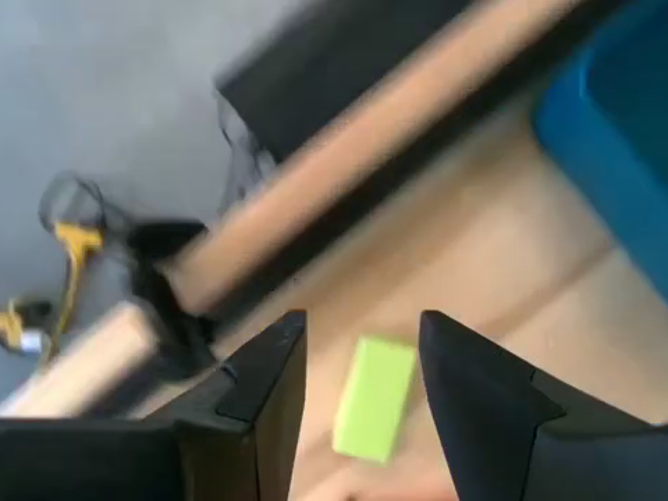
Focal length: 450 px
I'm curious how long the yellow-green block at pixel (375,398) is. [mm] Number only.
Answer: 63
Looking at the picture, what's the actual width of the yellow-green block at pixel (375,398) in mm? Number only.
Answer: 32
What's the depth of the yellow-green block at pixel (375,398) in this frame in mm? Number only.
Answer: 224
